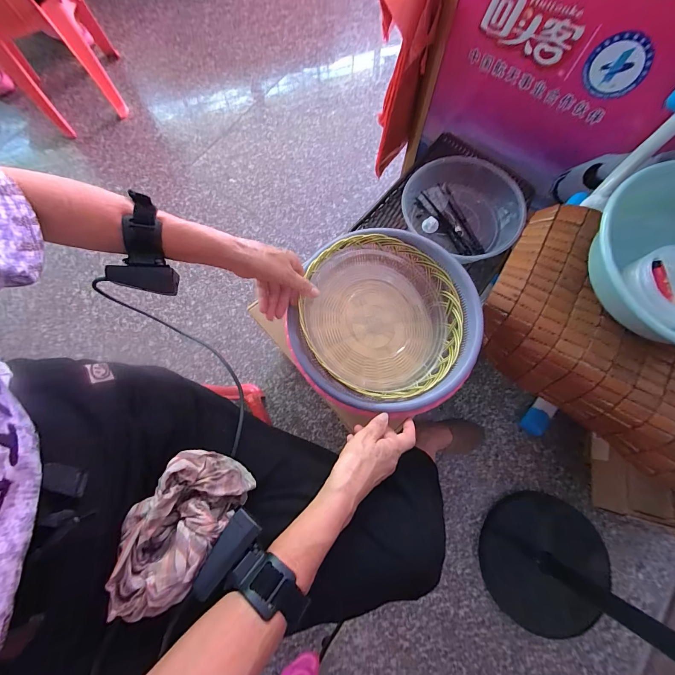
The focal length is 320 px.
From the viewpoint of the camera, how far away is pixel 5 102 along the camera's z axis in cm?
108.1

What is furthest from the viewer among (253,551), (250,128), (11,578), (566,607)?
(250,128)

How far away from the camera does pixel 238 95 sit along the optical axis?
1.12m

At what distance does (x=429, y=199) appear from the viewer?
670mm

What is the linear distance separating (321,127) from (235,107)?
12.03 inches

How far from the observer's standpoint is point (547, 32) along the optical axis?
508 mm

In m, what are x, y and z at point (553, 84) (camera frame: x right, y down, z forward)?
(0.381, -0.446, 0.559)

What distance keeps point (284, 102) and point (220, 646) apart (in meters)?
1.37

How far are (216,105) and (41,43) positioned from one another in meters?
0.66

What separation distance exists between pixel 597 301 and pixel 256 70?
1299mm

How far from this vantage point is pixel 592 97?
543 mm

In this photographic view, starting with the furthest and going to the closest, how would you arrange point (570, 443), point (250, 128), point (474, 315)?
point (250, 128) > point (570, 443) > point (474, 315)

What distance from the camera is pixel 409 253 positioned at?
20.73 inches

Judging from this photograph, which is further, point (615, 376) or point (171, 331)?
point (171, 331)

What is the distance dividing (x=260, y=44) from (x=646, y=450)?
5.299 ft

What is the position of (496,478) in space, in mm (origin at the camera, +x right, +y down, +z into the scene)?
(398, 352, 794)

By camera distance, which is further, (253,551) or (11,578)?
(253,551)

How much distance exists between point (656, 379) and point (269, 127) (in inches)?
47.99

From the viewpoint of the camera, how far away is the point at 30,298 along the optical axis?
0.91 meters

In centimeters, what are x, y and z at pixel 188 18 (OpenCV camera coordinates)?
(-54.9, -117.8, 117.1)

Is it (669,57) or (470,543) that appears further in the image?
(470,543)

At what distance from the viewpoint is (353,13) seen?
3.848ft

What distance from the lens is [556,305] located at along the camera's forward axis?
1.691ft
